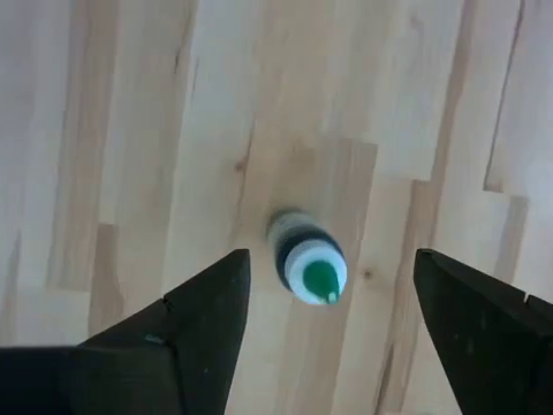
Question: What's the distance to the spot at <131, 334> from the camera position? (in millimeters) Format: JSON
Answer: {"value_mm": 63}

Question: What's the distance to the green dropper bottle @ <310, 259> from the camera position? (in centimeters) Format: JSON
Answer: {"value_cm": 17}

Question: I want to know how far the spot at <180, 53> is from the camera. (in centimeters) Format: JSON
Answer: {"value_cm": 24}

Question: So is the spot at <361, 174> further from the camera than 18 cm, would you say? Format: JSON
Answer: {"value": true}

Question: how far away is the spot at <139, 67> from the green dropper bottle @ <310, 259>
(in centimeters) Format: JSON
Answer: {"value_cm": 17}

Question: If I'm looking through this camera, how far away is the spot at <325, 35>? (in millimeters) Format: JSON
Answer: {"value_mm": 246}

